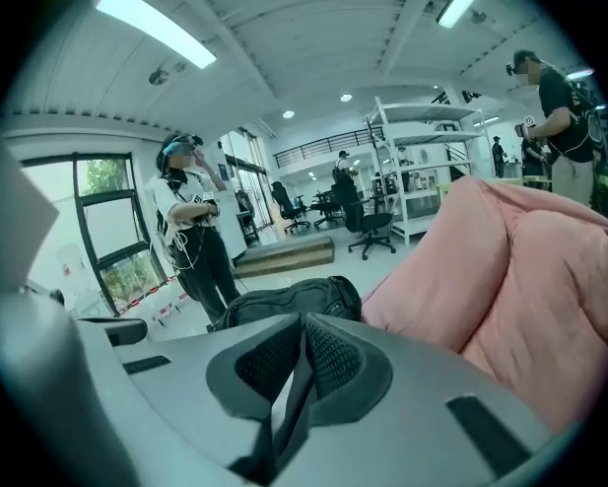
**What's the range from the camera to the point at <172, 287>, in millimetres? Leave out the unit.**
1624

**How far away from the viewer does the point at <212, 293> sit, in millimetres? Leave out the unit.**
919

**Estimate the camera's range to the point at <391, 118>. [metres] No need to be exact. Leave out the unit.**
1.65

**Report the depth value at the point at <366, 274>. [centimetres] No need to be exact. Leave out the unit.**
153

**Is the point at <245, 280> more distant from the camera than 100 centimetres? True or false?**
true

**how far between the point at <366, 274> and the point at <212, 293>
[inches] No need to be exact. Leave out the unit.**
57

